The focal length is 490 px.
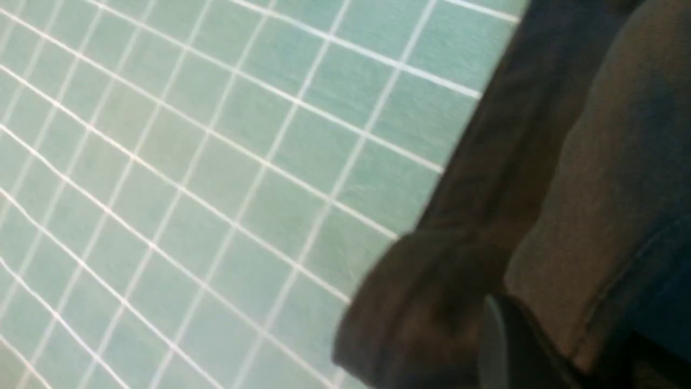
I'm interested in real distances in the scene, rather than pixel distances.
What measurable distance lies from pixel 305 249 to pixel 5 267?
25.9 cm

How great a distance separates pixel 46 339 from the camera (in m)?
0.335

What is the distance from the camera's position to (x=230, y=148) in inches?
11.66

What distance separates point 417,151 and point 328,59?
0.080 m

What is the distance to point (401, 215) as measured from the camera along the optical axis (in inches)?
9.53

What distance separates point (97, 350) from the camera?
1.024 feet

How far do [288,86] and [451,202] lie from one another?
122mm

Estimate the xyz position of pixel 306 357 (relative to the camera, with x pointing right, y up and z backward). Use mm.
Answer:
(-25, -78, -249)

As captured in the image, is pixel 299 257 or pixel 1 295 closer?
pixel 299 257

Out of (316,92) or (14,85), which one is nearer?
(316,92)

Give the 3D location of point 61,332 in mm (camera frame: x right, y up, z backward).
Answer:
(-197, -87, -329)

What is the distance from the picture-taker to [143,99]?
1.100ft

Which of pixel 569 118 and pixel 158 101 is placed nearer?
pixel 569 118

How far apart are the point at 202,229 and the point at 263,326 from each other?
72 millimetres

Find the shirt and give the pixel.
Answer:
(594, 162)

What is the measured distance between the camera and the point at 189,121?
0.314 m

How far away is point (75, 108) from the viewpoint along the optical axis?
1.193 ft

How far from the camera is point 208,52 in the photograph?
0.318 m
